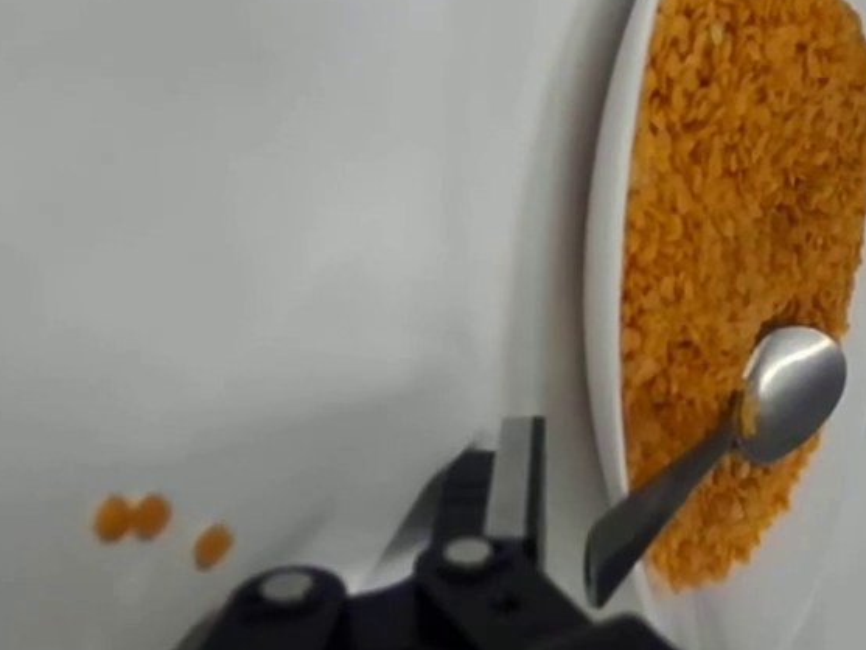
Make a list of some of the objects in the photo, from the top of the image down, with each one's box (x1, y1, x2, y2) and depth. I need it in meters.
metal spoon: [585, 327, 846, 606], 0.249 m
orange lentil: [129, 493, 173, 541], 0.108 m
orange lentil: [92, 494, 132, 544], 0.103 m

